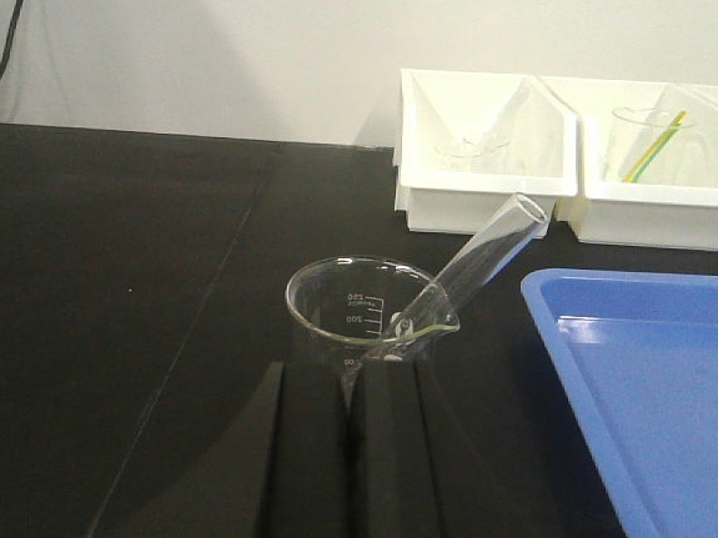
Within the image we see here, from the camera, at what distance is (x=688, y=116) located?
2.066ft

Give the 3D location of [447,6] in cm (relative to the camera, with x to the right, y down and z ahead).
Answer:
(10.4, -30.9, 72.1)

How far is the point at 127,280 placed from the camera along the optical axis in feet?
1.550

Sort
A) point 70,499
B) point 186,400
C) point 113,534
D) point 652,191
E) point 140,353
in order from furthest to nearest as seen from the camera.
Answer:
point 652,191
point 140,353
point 186,400
point 70,499
point 113,534

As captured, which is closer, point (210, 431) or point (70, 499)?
point (70, 499)

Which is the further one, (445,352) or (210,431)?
(445,352)

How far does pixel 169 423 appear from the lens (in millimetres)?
341

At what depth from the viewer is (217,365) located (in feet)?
1.267

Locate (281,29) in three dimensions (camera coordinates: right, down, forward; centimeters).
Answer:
(-9.4, -29.2, 74.2)

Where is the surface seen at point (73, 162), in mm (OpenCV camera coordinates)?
(-324, -121, 693)

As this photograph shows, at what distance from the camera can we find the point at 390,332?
0.296 m

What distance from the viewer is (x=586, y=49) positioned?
2.416 ft

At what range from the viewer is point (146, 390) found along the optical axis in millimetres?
364

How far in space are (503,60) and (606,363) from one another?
463mm

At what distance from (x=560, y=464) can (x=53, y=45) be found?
758 mm

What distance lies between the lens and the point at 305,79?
76.8cm

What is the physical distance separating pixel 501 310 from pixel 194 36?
0.530 metres

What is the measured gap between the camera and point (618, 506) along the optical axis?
269 millimetres

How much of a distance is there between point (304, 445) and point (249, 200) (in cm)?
54.9

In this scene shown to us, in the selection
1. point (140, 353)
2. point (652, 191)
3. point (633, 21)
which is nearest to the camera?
point (140, 353)

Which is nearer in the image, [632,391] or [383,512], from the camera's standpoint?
[383,512]

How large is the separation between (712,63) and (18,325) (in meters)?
0.778

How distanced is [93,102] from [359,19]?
14.27 inches
